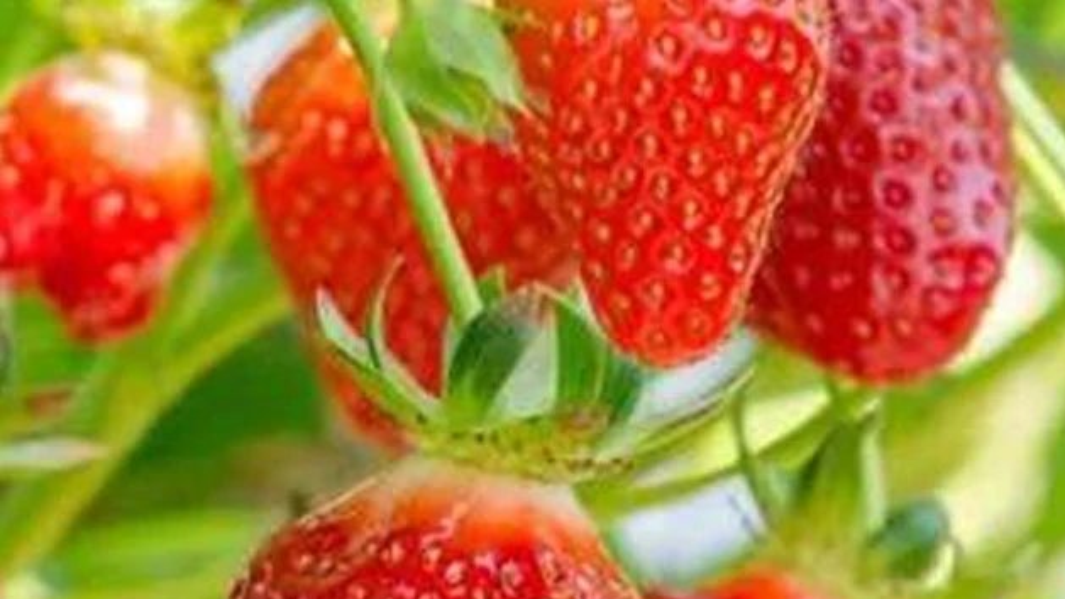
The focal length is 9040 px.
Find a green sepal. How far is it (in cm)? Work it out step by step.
Pixel: (375, 361)
Opposite edges: (320, 293), (424, 422)
Span in the image = sqrt((424 - 320)**2 + (422 - 293)**2) = 166 px
Actual span ~ 1.2 cm
Depth = focal length * actual span / span in the image = 9040 * 1.2 / 166 = 65.3 cm
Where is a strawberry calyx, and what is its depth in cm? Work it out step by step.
Pixel: (513, 390)
Opposite edges: (324, 335), (706, 417)
Span in the image = sqrt((706 - 324)**2 + (417 - 335)**2) = 391 px
Actual span ~ 2.9 cm
Depth = focal length * actual span / span in the image = 9040 * 2.9 / 391 = 67.0 cm
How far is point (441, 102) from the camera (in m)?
0.662
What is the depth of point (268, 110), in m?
0.731
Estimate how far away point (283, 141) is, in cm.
72.5
